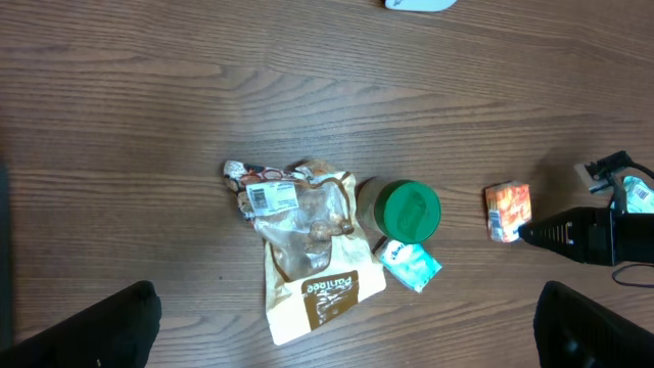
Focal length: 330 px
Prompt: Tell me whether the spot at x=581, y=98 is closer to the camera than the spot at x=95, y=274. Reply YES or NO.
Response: NO

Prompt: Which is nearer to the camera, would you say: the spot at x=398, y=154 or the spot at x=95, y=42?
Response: The spot at x=95, y=42

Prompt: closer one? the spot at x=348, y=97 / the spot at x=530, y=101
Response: The spot at x=348, y=97

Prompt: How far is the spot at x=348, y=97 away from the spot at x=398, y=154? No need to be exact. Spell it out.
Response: Ten centimetres

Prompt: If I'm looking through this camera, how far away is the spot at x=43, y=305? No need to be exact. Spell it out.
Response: Thirty-four centimetres

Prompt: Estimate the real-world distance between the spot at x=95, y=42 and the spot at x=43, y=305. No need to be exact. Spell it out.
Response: Twenty-eight centimetres

